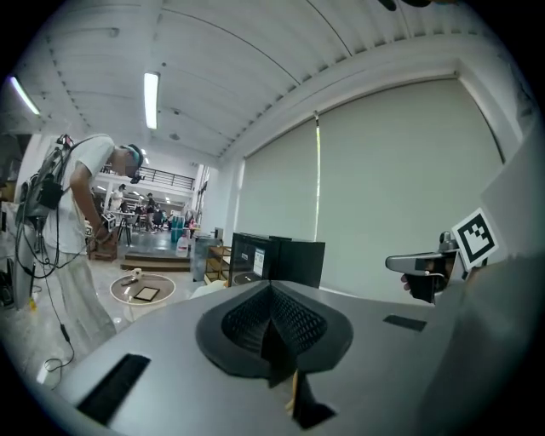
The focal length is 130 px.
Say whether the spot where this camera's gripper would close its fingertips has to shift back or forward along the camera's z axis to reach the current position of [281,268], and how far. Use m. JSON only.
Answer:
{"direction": "forward", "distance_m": 0.321}

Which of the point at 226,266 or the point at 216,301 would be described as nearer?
the point at 216,301

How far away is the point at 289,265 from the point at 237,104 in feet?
7.28

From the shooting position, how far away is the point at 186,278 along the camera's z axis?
200.3cm

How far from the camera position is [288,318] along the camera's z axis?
80 mm

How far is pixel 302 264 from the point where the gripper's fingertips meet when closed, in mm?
433

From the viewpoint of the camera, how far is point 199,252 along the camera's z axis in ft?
6.63

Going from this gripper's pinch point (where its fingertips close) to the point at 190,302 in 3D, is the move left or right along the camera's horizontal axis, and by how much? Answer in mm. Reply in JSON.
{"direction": "left", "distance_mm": 58}

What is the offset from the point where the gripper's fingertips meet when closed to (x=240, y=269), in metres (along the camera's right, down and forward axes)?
(-0.145, 0.185, 0.467)

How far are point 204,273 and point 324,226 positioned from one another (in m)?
2.07

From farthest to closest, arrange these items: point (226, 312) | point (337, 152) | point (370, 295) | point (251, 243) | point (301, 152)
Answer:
point (301, 152) → point (337, 152) → point (370, 295) → point (251, 243) → point (226, 312)

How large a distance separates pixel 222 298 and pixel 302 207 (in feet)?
4.25

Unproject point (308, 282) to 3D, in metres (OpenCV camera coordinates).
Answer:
(0.175, 0.284, 0.531)

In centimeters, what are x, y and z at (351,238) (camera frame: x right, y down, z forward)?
(63.3, 14.6, 89.6)

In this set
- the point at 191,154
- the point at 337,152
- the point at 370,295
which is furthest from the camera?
the point at 191,154

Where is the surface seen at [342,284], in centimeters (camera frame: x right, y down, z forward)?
(57.7, 52.0, 87.4)

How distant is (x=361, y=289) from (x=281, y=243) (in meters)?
0.84

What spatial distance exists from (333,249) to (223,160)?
10.537 feet

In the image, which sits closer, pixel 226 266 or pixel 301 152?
pixel 301 152

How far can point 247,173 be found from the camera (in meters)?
2.33

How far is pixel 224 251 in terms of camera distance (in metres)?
2.17

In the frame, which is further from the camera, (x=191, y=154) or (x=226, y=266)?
(x=191, y=154)

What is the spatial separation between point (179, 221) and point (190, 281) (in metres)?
2.61

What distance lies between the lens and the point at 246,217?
2.13m

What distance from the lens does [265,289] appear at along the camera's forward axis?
0.312ft

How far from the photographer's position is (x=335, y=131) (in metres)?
1.07

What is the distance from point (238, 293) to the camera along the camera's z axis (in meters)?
0.08
